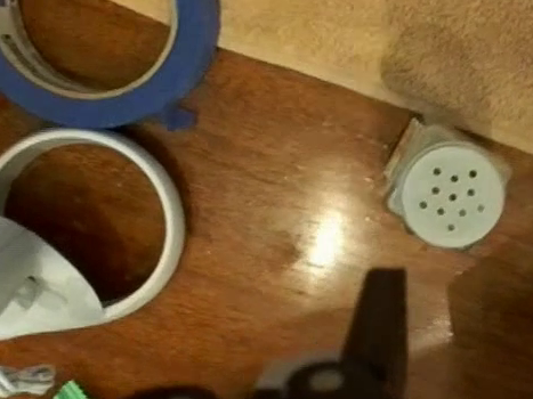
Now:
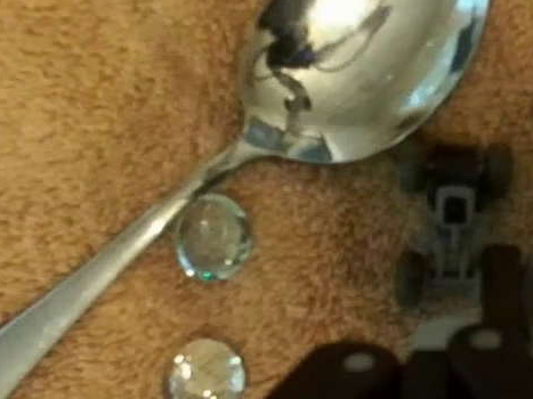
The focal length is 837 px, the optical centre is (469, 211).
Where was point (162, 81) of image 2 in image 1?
out of view
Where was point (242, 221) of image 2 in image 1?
out of view
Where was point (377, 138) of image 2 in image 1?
out of view
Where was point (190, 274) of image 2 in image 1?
out of view
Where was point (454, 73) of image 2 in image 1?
out of view
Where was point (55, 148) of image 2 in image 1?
out of view
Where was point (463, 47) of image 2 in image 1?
out of view
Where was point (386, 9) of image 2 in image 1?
out of view
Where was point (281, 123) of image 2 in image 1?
out of view
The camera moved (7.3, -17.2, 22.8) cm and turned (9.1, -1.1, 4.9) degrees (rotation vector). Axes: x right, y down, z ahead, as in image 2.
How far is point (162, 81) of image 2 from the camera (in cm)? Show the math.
In image 1: out of view, so can't triangulate
Depth by eye ≈ 18.8 cm
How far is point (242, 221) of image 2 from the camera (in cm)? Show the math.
In image 1: out of view, so can't triangulate
Depth by eye ≈ 18.5 cm
